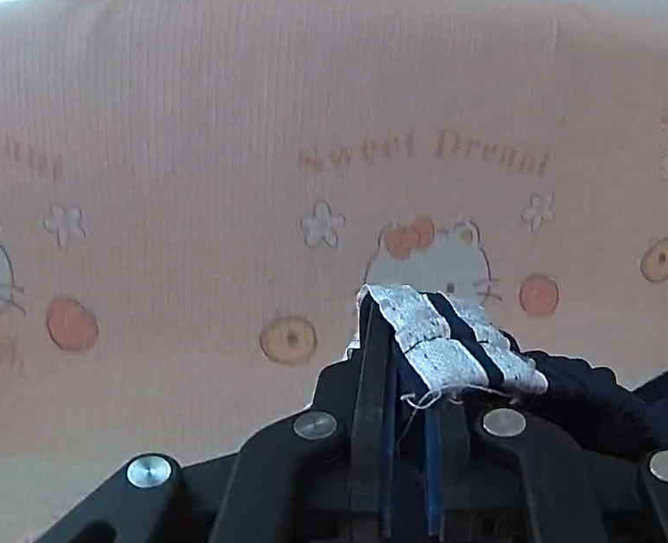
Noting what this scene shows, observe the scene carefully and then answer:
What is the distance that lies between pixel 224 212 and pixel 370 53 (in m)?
0.238

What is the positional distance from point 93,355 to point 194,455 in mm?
186

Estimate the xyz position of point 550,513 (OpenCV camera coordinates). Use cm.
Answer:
(2.9, 3.6, 6.7)

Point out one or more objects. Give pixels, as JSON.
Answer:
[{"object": "white-and-navy striped waistband", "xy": [460, 342]}]

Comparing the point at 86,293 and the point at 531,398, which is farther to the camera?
the point at 86,293

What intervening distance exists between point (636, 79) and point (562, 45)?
0.139 m

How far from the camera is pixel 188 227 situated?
591 mm

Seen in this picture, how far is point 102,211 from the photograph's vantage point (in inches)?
21.81

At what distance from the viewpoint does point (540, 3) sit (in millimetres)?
573

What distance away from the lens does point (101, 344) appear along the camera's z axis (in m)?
0.620

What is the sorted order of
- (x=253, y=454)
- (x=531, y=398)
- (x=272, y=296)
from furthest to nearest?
(x=272, y=296) > (x=531, y=398) > (x=253, y=454)

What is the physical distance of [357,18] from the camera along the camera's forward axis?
52.5cm

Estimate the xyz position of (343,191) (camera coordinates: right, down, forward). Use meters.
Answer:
(0.010, -0.092, 0.617)

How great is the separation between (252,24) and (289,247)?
0.850 feet

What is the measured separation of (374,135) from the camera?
0.590 meters

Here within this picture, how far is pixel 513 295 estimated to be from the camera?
0.750 meters

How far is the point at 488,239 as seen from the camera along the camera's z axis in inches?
27.54

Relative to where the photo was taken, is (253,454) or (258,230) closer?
(253,454)
